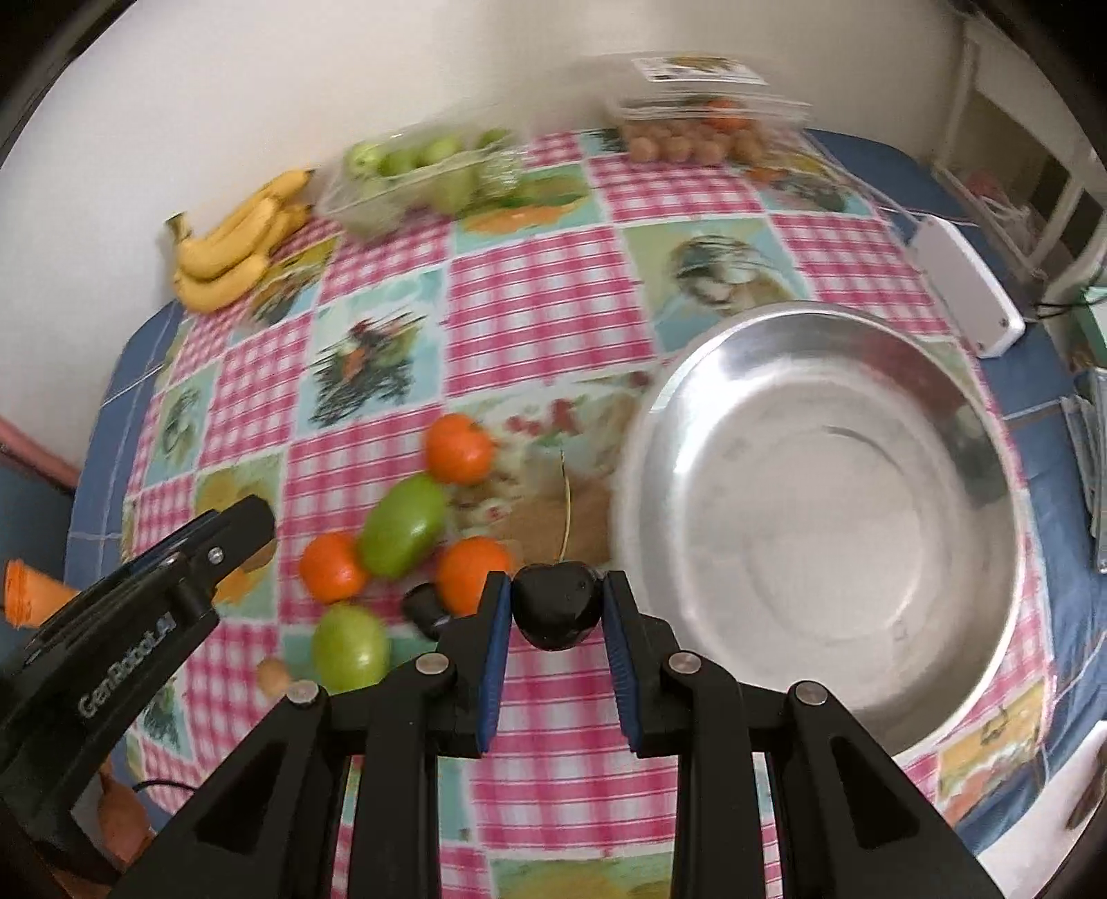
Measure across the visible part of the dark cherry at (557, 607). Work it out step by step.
Physical size ≈ 2.5 cm
Edge pixels: (557, 562), (557, 651)
Apparent size = 651 − 562 = 89 px
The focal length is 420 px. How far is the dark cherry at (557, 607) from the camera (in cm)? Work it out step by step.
Distance from the camera = focal length × physical size ÷ apparent size = 420 × 2.5 ÷ 89 = 11.8 cm
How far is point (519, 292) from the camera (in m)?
0.255
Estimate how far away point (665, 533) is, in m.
0.183
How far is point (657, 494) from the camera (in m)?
0.182
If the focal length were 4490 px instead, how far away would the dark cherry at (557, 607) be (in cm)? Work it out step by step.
Distance from the camera = focal length × physical size ÷ apparent size = 4490 × 2.5 ÷ 89 = 126.1 cm
